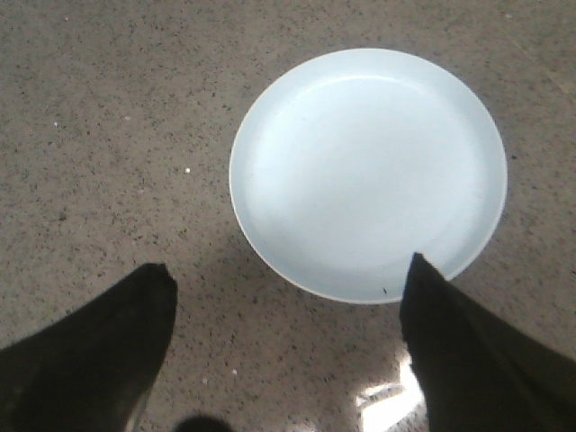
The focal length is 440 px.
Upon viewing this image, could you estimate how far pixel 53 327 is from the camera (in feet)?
0.26

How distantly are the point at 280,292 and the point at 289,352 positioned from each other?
0.04 meters

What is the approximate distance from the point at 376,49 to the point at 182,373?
0.26 meters

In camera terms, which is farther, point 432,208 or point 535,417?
point 432,208

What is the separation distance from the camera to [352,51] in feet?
1.05

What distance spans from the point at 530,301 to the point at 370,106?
0.551 ft

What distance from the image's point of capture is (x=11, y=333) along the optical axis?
0.31 m

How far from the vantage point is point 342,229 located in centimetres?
30.2

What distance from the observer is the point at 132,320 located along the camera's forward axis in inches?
3.60

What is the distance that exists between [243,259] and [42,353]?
23.7cm

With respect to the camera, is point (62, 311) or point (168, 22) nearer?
point (62, 311)

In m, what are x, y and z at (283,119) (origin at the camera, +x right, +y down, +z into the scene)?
(-0.004, -0.057, 0.326)

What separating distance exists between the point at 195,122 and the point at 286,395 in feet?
0.67

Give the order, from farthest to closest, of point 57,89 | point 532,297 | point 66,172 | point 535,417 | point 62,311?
point 57,89, point 66,172, point 62,311, point 532,297, point 535,417

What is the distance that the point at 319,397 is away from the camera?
276 millimetres

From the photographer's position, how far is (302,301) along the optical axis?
0.965 feet

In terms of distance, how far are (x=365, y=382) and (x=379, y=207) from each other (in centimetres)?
11.2

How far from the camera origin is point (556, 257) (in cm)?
28.7

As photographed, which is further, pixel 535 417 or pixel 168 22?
pixel 168 22

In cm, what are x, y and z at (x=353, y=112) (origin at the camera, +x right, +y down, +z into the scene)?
(4.8, -6.1, 32.6)

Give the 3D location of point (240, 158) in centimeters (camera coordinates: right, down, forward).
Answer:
(-3.4, -2.6, 31.3)

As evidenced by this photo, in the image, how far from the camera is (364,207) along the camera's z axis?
0.30 meters

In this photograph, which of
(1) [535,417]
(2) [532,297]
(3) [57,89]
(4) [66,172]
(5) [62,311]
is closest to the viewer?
(1) [535,417]
